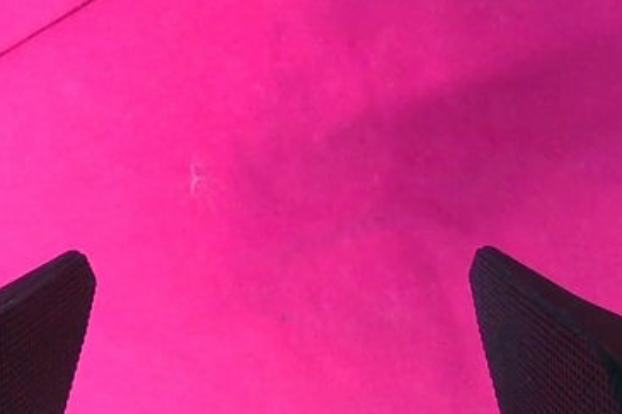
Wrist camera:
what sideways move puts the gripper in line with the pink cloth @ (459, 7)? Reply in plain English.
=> 5.2 cm right, more or less.
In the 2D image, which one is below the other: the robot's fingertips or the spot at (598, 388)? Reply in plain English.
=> In the 2D image, the spot at (598, 388) is below the robot's fingertips.
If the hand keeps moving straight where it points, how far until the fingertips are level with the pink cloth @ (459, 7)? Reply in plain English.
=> Still 8.6 cm.
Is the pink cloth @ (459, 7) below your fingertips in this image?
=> No.
